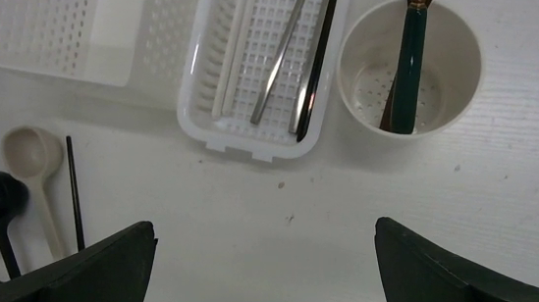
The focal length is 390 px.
- fingertips → the perforated basket at <93, 16>: 293 mm
- the round cup at <451, 76> horizontal side vs hand: right
- the round cup at <451, 76> axial distance ahead of gripper: 126 mm
